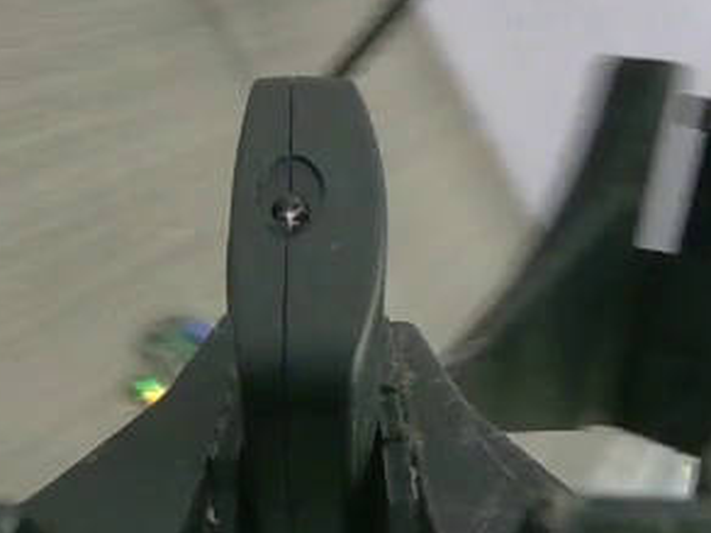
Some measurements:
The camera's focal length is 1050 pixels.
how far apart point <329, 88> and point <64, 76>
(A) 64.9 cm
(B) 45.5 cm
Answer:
B
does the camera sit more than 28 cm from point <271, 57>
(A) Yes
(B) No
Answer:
A
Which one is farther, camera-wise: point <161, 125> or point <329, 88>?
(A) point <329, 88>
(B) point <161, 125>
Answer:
B
